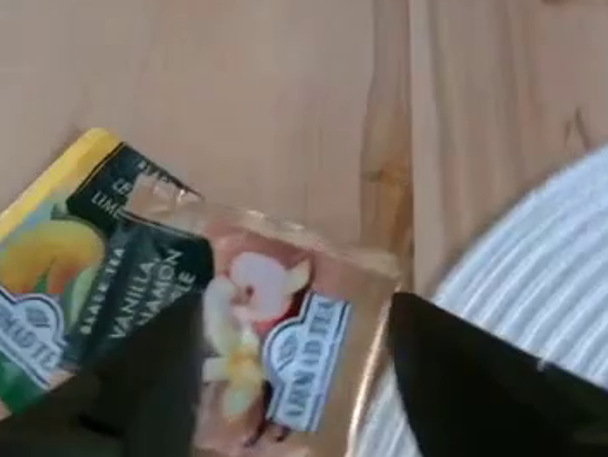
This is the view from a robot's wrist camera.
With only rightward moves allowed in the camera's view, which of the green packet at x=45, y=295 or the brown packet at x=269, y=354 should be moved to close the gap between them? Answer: The green packet
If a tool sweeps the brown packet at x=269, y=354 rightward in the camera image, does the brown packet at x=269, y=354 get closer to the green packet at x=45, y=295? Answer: No
